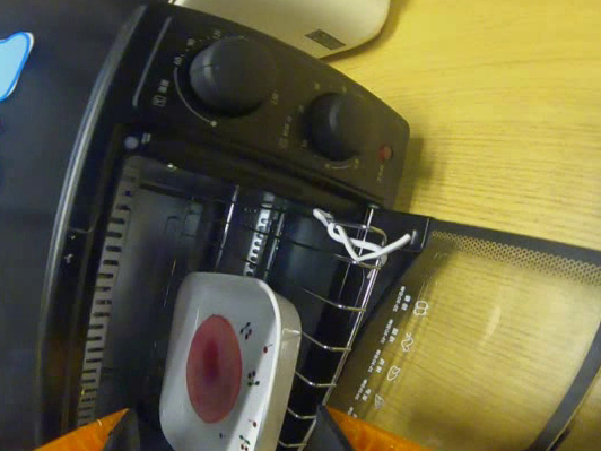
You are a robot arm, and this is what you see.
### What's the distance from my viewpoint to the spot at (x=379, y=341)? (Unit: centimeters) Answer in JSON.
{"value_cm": 20.5}

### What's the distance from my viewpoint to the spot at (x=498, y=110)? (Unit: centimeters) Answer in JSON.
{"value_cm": 18.5}

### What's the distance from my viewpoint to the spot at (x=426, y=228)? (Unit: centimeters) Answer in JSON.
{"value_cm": 18.5}

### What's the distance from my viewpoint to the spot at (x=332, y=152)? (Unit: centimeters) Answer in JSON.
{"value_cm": 17.7}

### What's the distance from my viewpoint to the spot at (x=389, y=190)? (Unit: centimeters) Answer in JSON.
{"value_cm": 21.2}

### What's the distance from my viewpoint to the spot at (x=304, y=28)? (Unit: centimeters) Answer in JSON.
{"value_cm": 27.0}

